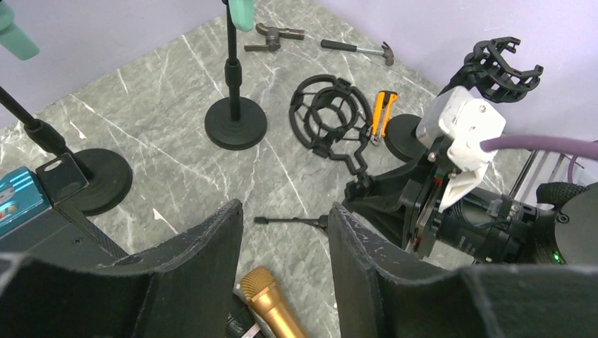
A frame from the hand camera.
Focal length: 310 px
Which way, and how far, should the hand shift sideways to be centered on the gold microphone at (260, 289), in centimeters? That's 4.3 centimeters to the left.
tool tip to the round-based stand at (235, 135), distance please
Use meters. That's about 0.395 meters.
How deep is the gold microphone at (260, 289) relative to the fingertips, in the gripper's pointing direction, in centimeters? About 4.7 centimeters along the axis.
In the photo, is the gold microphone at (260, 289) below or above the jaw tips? In the photo, the gold microphone at (260, 289) is below the jaw tips.
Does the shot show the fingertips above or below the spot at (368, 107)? The fingertips appear below the spot at (368, 107) in the shot.
